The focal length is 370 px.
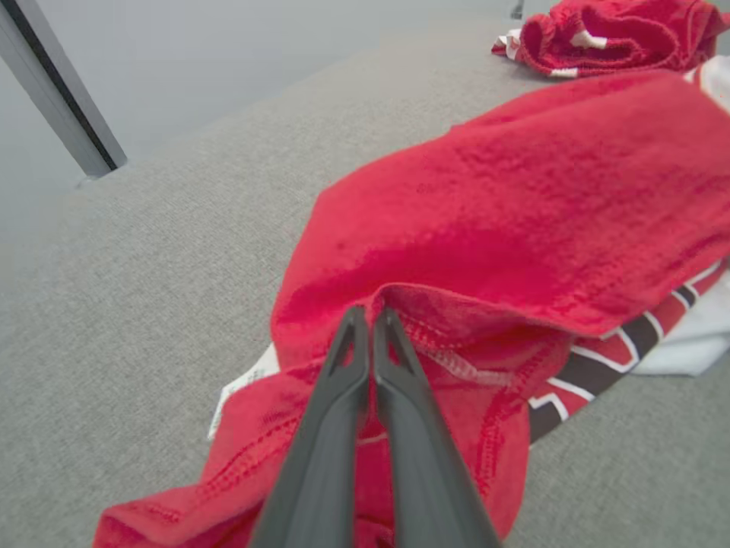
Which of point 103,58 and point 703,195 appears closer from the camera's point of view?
point 703,195

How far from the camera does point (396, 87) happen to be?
33.3cm

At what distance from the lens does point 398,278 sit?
0.114m

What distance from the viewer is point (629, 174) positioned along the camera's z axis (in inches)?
4.36

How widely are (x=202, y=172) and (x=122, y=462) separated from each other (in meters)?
0.195

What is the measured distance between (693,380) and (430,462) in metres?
0.155

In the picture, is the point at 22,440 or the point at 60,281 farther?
the point at 60,281

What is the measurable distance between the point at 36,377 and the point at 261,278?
0.353 feet

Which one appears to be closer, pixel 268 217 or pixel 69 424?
pixel 69 424

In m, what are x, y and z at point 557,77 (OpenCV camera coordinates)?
(0.161, -0.164, 0.307)

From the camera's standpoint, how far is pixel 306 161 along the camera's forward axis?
259 millimetres

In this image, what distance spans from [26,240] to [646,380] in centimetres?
35.8

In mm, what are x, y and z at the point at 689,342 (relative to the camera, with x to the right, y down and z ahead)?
(137, 29, 147)

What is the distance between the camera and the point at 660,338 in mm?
139

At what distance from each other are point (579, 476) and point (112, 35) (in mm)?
658

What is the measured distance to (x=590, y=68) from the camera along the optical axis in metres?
0.291

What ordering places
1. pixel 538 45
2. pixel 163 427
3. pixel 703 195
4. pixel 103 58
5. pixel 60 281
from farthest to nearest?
pixel 103 58
pixel 538 45
pixel 60 281
pixel 163 427
pixel 703 195

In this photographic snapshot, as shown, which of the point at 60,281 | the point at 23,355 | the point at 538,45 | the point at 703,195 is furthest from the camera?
the point at 538,45

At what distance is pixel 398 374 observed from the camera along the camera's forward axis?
7.7 centimetres

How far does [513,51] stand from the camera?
13.27 inches

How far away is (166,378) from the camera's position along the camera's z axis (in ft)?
0.512

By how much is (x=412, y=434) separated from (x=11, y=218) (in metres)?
0.674

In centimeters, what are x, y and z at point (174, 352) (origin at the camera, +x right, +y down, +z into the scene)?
(-8.4, 3.5, 16.4)
